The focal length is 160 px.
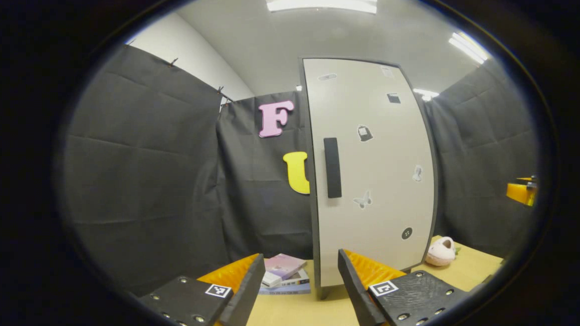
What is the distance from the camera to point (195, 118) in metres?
0.94

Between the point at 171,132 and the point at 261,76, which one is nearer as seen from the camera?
the point at 171,132

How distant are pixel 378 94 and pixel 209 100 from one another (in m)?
1.22

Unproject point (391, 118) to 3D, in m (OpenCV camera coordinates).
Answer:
(0.281, -0.145, 0.365)

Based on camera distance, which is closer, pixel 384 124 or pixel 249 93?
pixel 384 124

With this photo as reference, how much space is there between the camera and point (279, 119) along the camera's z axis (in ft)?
3.83

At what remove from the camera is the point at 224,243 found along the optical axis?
848mm

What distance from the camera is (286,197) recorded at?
956mm

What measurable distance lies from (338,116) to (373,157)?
147 mm

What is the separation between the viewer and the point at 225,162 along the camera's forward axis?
3.402ft

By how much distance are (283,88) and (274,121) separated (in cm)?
156.8

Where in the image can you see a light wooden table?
(297, 320)

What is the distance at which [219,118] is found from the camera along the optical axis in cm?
116.3

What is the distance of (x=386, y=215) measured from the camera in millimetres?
325

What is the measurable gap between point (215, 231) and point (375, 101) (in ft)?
3.56

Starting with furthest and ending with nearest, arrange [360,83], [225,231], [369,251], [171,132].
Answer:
[225,231], [171,132], [360,83], [369,251]

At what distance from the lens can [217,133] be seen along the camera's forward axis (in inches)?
44.14

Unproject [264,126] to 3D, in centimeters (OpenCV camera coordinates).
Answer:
(-19.3, -31.1, 116.8)
